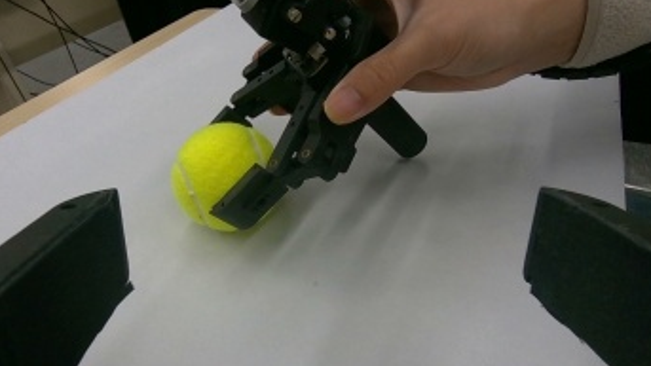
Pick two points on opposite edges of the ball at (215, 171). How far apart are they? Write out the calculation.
Real span ≈ 6.4 cm
Endpoints: (193, 221), (237, 124)
Span in the image = √((237 − 193)² + (221 − 124)²) = 107 px
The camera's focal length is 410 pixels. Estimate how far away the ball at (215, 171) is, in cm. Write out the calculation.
Distance = focal length × real span ÷ span in the image = 410 × 6.4 ÷ 107 = 24.5 cm
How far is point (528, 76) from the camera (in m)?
0.395
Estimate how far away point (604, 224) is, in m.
0.073
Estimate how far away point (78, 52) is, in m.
1.397
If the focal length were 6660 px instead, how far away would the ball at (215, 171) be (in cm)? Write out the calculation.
Distance = focal length × real span ÷ span in the image = 6660 × 6.4 ÷ 107 = 398.4 cm
